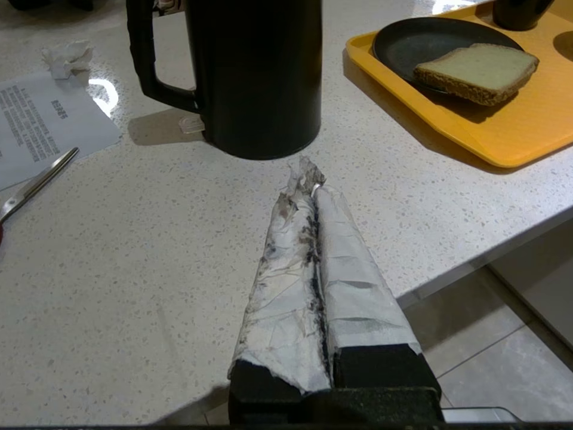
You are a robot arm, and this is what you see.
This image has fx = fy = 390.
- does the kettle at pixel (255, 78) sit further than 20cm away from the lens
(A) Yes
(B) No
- (A)
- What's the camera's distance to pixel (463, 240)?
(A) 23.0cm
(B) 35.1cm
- (B)
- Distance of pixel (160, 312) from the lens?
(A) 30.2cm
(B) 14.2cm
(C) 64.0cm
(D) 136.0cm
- (A)
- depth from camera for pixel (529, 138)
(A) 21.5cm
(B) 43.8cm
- (B)
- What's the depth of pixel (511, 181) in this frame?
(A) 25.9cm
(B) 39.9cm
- (B)
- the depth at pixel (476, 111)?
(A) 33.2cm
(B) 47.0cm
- (B)
